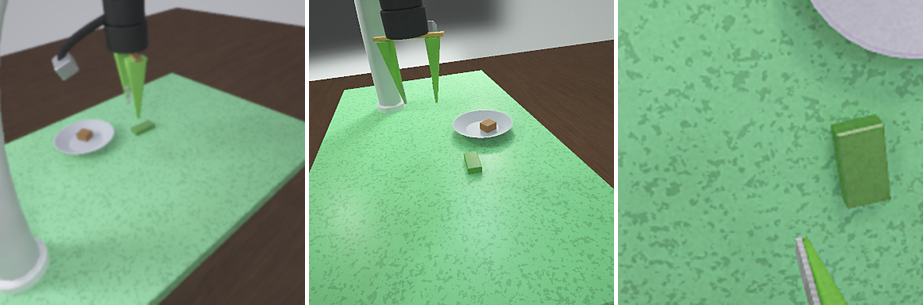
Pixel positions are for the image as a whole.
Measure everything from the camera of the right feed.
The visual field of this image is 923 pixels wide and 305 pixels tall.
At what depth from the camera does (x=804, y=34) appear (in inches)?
9.30

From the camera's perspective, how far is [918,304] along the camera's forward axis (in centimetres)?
37.3

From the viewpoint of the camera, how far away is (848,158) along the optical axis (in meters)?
0.269

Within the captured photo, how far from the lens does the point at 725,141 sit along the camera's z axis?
26.6 centimetres

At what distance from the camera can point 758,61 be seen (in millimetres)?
240

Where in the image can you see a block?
[861, 161]
